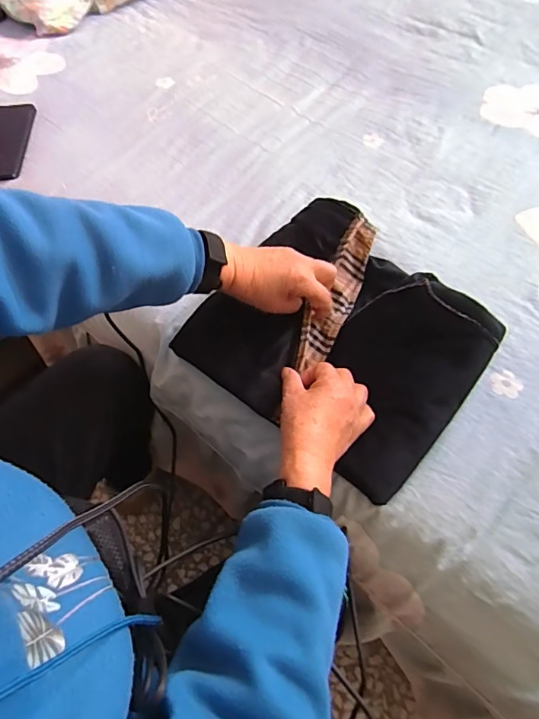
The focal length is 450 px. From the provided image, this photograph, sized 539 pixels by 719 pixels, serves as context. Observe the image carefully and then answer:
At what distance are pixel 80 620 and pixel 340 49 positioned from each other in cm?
102.0

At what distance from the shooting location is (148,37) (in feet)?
2.979

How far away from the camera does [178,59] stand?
0.855m

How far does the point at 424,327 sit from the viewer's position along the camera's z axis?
0.463 metres

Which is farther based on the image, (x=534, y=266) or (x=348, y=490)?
(x=534, y=266)

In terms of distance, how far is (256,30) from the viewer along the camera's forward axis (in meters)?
0.922

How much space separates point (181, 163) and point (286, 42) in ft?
1.367

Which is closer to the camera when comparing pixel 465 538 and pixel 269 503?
pixel 269 503

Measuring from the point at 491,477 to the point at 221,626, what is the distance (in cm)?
29.7

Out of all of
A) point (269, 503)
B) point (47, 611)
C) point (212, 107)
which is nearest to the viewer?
point (47, 611)

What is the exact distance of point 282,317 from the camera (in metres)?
0.513

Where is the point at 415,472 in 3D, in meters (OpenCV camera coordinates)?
(0.150, 0.116, 0.460)

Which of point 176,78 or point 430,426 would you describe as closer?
point 430,426

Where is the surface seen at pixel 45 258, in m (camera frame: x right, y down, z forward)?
(-0.167, -0.075, 0.333)

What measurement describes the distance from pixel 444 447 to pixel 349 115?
1.966 ft

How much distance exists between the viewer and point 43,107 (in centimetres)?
77.7

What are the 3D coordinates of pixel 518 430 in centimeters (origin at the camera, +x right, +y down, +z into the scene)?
(26.1, 7.5, 46.8)

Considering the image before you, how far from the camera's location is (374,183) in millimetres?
677

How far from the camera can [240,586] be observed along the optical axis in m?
0.324

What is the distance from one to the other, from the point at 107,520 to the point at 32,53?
89.0 centimetres

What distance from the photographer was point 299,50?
0.886 meters

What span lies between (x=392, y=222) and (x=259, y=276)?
275 mm

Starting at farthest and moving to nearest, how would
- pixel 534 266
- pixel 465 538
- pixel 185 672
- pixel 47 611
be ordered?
pixel 534 266
pixel 465 538
pixel 185 672
pixel 47 611
